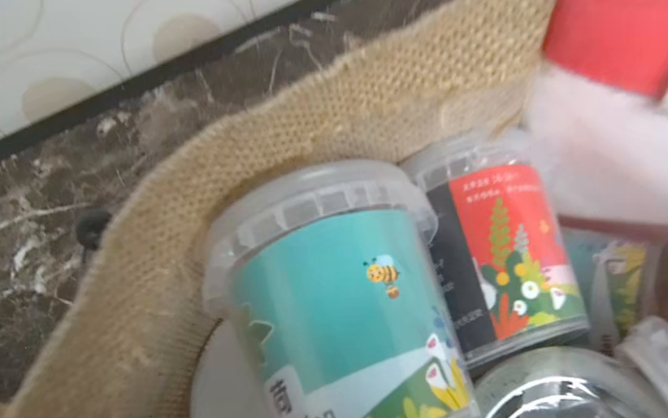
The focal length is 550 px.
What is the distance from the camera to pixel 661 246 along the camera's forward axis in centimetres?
20.0

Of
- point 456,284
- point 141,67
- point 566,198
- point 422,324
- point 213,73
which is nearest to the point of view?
point 422,324

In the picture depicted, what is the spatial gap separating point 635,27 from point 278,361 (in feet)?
0.39

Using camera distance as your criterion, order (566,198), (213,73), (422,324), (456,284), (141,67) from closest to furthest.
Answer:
(422,324)
(456,284)
(566,198)
(213,73)
(141,67)

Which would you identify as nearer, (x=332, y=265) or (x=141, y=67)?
(x=332, y=265)

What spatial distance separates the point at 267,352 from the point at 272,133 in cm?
5.0

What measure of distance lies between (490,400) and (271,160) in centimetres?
9.3

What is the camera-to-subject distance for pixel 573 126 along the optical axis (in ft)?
0.57

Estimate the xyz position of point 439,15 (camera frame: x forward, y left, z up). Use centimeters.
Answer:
(13.4, -2.6, 4.3)

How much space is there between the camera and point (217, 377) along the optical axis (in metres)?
0.19

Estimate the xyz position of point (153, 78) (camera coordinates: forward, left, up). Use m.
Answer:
(0.488, 0.143, 0.097)

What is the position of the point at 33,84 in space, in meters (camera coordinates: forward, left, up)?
(0.477, 0.229, 0.088)

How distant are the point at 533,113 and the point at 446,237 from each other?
0.05 meters

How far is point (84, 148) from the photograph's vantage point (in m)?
0.45

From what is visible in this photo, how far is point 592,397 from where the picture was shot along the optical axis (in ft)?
0.51

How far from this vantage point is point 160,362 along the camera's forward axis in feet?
0.52

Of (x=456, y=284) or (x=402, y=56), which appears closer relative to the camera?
(x=402, y=56)

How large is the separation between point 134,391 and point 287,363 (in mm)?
45

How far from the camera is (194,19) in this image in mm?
484

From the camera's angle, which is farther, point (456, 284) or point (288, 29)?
point (288, 29)

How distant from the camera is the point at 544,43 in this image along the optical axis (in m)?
0.15

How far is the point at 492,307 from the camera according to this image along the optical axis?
0.534 feet

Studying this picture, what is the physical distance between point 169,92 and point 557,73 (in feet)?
1.18
